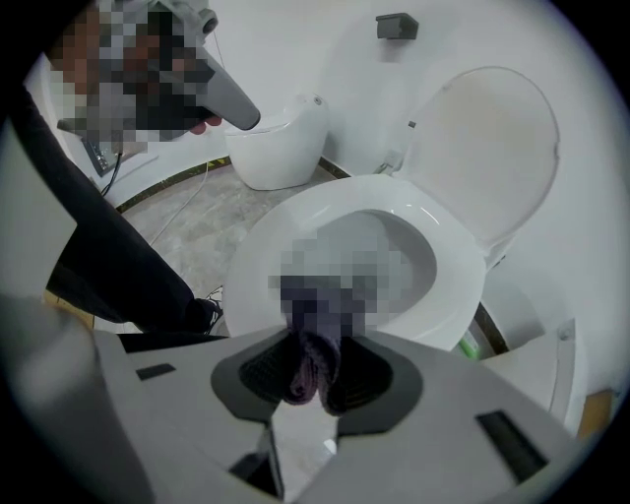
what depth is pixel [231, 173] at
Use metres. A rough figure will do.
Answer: Pixel [231, 173] has a depth from the camera of 1.17m.
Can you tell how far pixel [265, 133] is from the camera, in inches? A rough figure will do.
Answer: The camera sees pixel [265, 133] at a depth of 26in.
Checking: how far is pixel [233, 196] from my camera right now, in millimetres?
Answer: In this image, the depth of pixel [233, 196] is roughly 967mm.
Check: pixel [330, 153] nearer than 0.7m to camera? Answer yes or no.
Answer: no
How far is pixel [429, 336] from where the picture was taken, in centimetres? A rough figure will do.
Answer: Pixel [429, 336] is at a depth of 14cm.
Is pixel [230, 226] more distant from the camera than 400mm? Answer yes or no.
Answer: yes
